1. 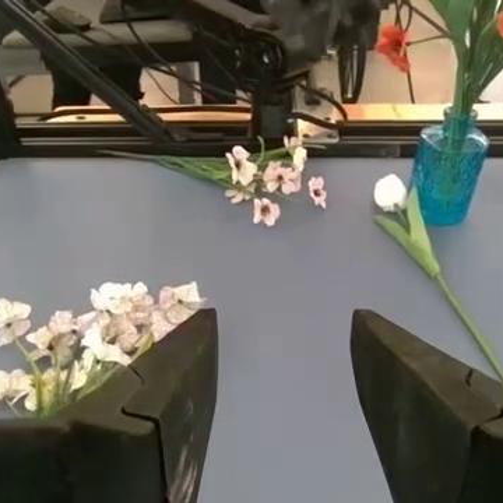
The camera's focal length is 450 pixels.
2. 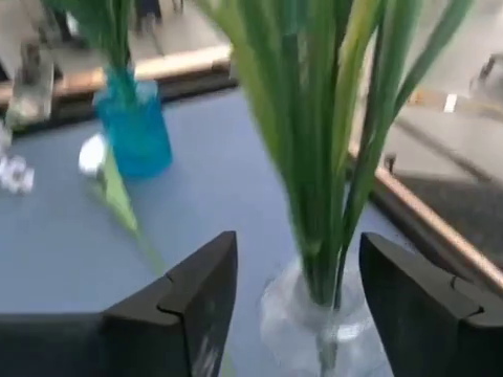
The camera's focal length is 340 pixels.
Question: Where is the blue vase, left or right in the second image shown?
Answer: Left

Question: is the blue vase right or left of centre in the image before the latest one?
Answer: Right

